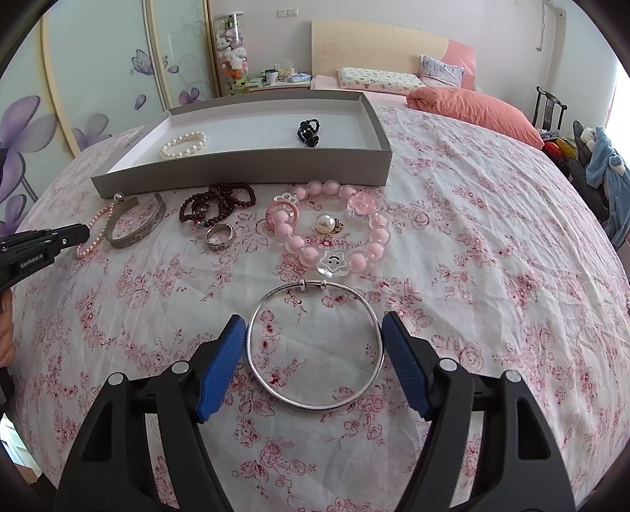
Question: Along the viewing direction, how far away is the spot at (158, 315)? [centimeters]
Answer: 12.5 centimeters.

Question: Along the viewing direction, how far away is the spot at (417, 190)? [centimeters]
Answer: 19.5 centimeters.

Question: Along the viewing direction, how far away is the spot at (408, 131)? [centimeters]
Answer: 28.1 centimeters.

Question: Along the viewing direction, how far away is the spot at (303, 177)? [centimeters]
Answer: 19.1 centimeters.

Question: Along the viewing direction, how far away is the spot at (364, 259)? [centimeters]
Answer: 13.9 centimeters.

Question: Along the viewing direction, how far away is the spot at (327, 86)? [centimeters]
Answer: 142.1 centimeters.

